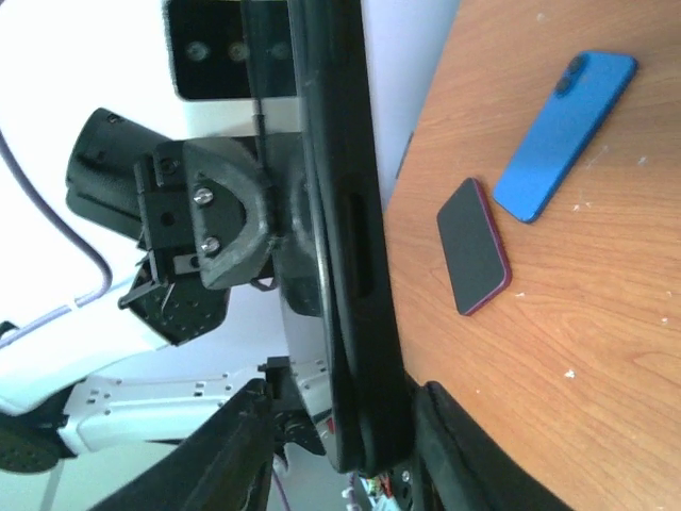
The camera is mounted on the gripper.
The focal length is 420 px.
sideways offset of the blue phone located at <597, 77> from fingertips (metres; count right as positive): 0.20
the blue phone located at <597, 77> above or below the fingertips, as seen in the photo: above
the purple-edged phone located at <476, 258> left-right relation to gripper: right
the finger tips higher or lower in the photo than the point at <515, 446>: higher
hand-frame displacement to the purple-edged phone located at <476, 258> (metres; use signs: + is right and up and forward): [0.13, -0.12, 0.29]
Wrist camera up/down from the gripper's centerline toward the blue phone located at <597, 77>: up
